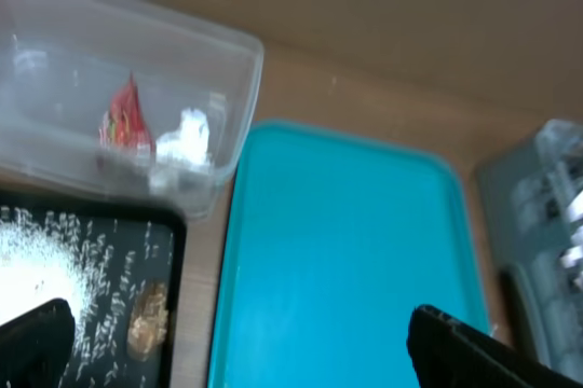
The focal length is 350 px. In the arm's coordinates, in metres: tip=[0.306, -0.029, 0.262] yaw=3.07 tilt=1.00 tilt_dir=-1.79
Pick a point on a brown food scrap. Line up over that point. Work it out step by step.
Brown food scrap: at (147, 332)
Where the gripper would land: (176, 373)
Gap right in the image ≈ -0.030 m
Gap up in the image ≈ 0.031 m
Image right, in the arm's axes = (cos(yaw), sin(yaw)) = (cos(3.07), sin(3.07)) = (-0.997, 0.072)
Image up, in the arm's axes = (-sin(yaw), cos(yaw)) = (-0.072, -0.997)
Move = gap right × image right + gap up × image up = -0.030 × (-0.997, 0.072) + 0.031 × (-0.072, -0.997) = (0.028, -0.033) m
Goal = tip + move = (0.306, -0.029) + (0.028, -0.033) = (0.334, -0.062) m
Length of the move = √(0.028² + (-0.033)²) = 0.043 m
Lined up to begin with (within 0.02 m)? 0.043 ≥ 0.02, so no
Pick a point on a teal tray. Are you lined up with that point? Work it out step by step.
Teal tray: at (348, 248)
Where the gripper would land: (176, 373)
Gap right in the image ≈ 0.185 m
Gap up in the image ≈ 0.134 m
Image right, in the arm's axes = (cos(yaw), sin(yaw)) = (cos(3.07), sin(3.07)) = (-0.997, 0.072)
Image up, in the arm's axes = (-sin(yaw), cos(yaw)) = (-0.072, -0.997)
Move = gap right × image right + gap up × image up = 0.185 × (-0.997, 0.072) + 0.134 × (-0.072, -0.997) = (-0.194, -0.120) m
Goal = tip + move = (0.306, -0.029) + (-0.194, -0.120) = (0.112, -0.149) m
Length of the move = √((-0.194)² + (-0.120)²) = 0.228 m
Lined up (within 0.02 m)? 0.228 ≥ 0.02, so no
